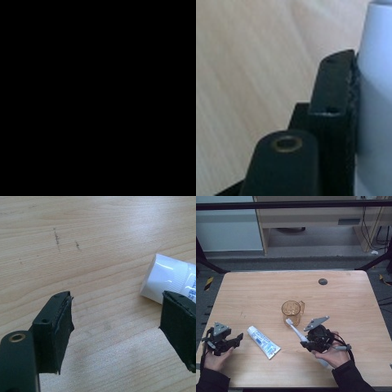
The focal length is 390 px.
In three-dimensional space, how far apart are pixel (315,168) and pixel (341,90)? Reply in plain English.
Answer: The distance separating pixel (315,168) and pixel (341,90) is roughly 2.3cm.
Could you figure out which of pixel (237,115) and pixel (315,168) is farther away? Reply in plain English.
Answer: Depth comparison of pixel (237,115) and pixel (315,168): the farther is pixel (237,115).
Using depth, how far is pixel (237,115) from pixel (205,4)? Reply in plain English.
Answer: The actual distance between pixel (237,115) and pixel (205,4) is close to 6.6cm.
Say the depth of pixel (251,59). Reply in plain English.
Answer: The camera depth at pixel (251,59) is 20.3cm.
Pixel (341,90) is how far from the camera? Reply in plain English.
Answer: By my estimate, pixel (341,90) is 8.4cm from the camera.
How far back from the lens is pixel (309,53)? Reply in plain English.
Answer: The range from the camera to pixel (309,53) is 19.7cm.
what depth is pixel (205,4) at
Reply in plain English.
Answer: Pixel (205,4) lies at roughly 21.7cm from the camera.
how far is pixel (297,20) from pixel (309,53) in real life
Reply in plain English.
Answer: Between pixel (309,53) and pixel (297,20), the distance is 2.0cm.
